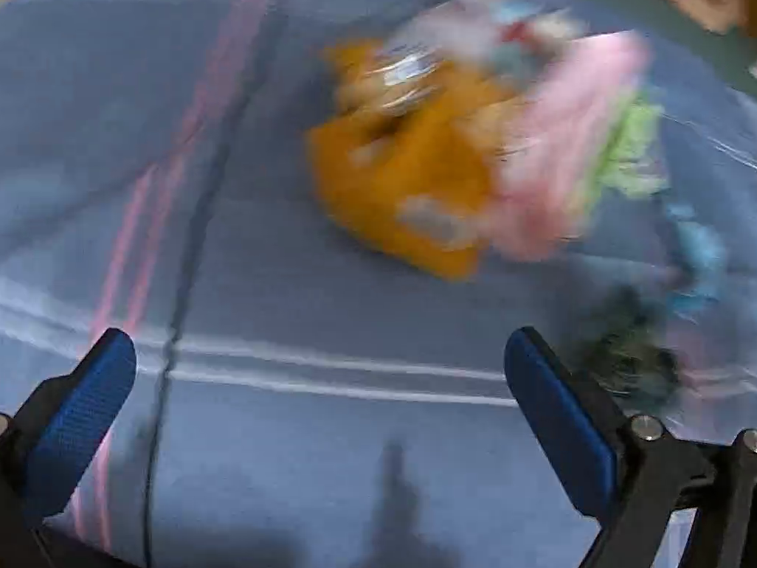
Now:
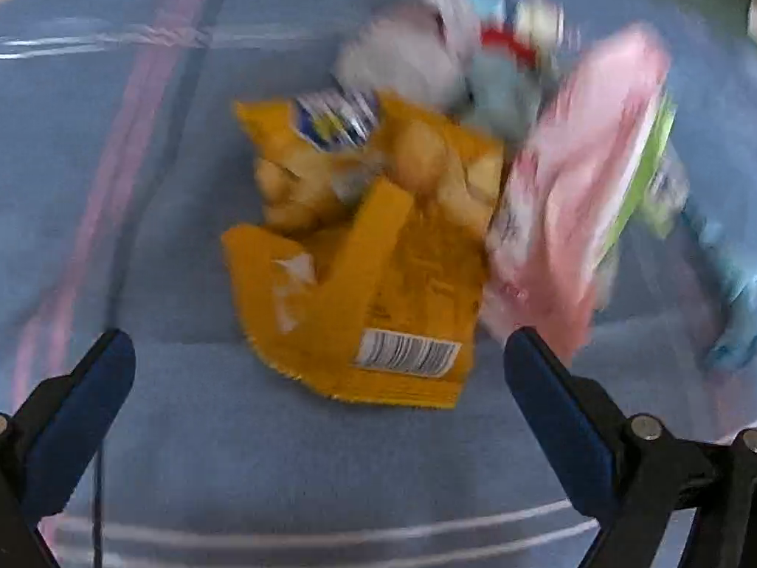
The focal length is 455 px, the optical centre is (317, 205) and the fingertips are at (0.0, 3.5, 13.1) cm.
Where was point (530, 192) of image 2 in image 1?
[520, 135]
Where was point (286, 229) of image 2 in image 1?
[351, 136]
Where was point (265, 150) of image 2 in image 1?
[341, 80]
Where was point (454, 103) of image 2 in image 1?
[479, 72]
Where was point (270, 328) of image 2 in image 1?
[338, 191]
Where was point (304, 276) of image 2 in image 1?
[365, 162]
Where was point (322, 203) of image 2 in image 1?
[380, 121]
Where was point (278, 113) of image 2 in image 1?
[353, 56]
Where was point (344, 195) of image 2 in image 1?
[398, 116]
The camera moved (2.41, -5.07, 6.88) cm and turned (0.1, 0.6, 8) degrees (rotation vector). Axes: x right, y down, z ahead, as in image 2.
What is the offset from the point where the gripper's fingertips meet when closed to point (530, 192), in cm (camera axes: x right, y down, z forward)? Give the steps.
Same point in image 1: (520, 135)
Lens distortion: too large to triangulate
Depth by eye: about 16.0 cm
Right of the camera: about 8.2 cm
Down from the camera: about -0.5 cm
Offset = (right, down, depth) - fingertips = (8.2, -0.5, 16.0) - (0.0, 3.5, 13.1) = (8.2, -4.0, 2.9) cm
Between the fingers? no
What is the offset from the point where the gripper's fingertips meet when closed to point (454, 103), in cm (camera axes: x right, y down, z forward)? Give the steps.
Same point in image 1: (479, 72)
Lens distortion: too large to triangulate
Depth by eye: about 22.1 cm
Right of the camera: about 7.0 cm
Down from the camera: about -5.2 cm
Offset = (right, down, depth) - fingertips = (7.0, -5.2, 22.1) - (0.0, 3.5, 13.1) = (7.0, -8.7, 9.0) cm
Between the fingers? no
